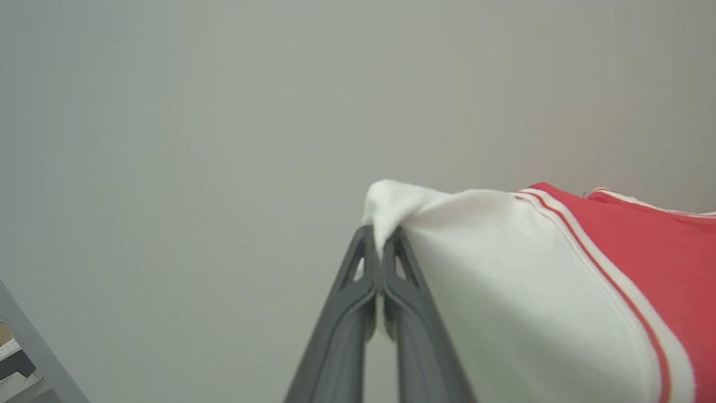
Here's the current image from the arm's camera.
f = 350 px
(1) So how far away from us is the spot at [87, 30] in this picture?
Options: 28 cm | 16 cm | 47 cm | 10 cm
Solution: 28 cm
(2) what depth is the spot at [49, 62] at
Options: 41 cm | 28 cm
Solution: 28 cm
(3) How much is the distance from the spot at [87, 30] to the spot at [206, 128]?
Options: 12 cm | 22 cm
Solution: 12 cm
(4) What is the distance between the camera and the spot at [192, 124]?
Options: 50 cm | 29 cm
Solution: 29 cm
